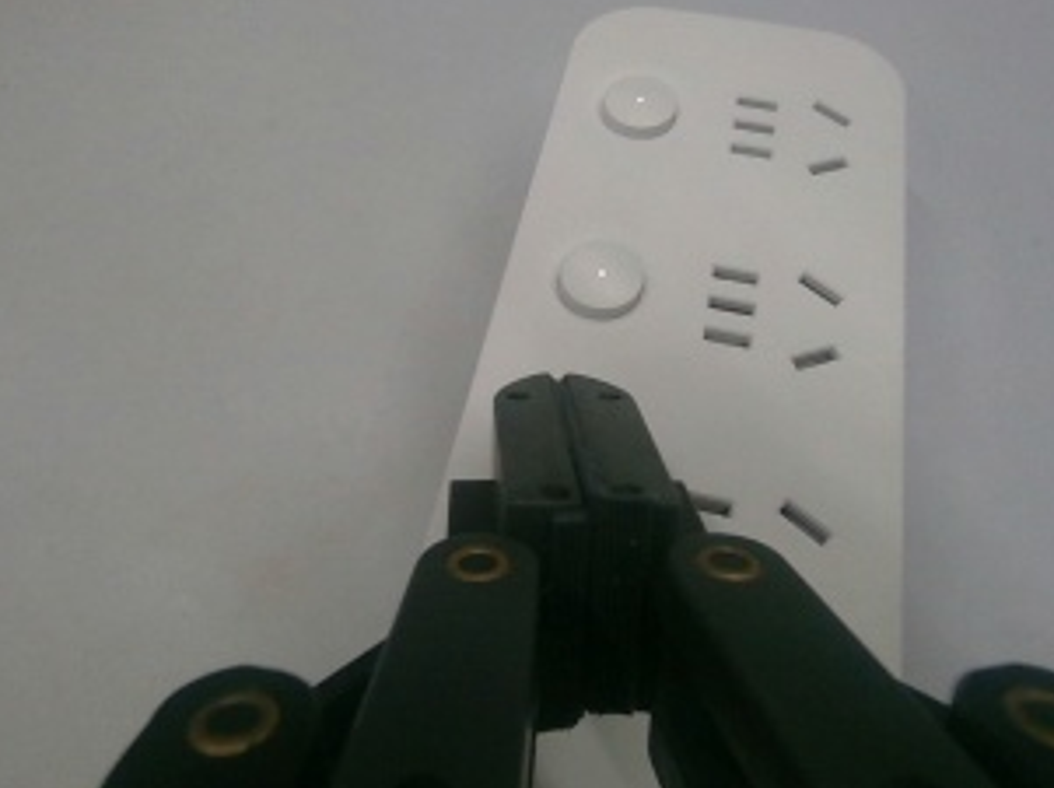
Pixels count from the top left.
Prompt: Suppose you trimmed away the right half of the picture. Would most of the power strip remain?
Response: no

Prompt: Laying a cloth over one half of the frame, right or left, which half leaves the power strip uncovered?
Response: left

